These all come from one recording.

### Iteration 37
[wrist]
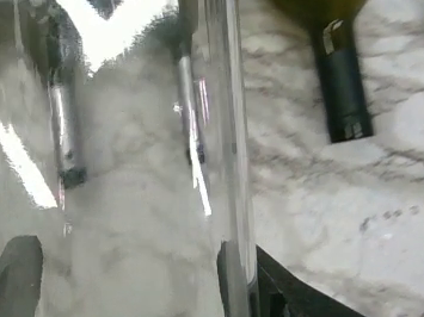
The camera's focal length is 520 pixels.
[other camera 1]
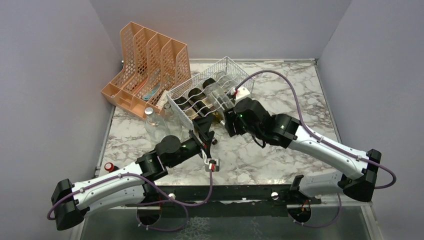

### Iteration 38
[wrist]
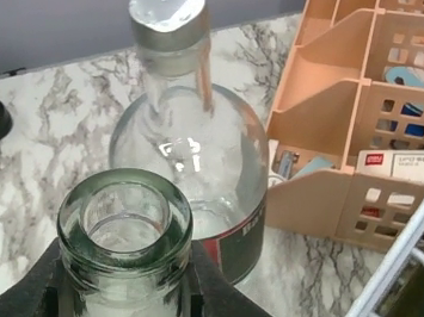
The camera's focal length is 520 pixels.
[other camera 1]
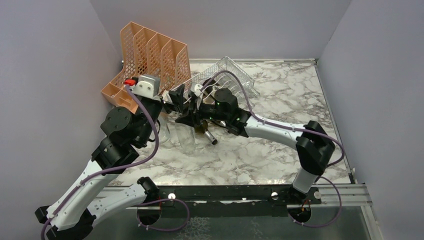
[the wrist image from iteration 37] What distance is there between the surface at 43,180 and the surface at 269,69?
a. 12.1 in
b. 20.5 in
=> a
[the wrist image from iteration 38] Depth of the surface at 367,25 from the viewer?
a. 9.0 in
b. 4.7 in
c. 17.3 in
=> c
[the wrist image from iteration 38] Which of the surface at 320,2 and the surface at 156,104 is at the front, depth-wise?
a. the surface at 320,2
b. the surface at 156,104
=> b
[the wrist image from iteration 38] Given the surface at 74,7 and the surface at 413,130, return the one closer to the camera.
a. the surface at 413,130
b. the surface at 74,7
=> a
